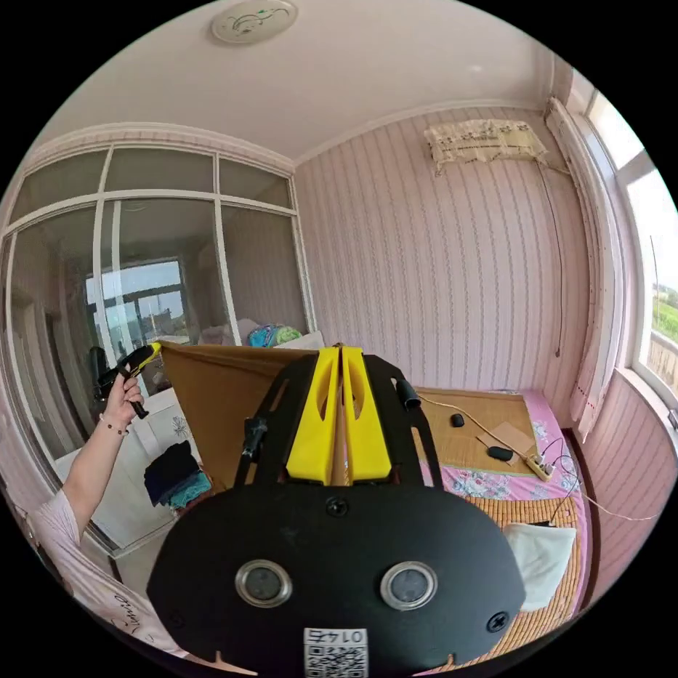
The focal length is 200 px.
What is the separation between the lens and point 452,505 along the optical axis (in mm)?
39

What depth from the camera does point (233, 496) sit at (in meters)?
0.042

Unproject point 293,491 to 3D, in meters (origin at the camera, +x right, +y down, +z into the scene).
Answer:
(-0.013, 0.042, 0.045)

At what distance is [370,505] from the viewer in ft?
0.138

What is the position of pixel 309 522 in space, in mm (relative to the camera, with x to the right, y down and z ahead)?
(-7, 46, 38)

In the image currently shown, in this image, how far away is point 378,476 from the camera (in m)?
0.055

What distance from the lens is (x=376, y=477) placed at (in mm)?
55

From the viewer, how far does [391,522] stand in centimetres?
3.8

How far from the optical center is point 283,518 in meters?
0.039

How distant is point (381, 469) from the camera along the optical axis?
2.22 inches

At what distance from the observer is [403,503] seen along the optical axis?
0.137 feet
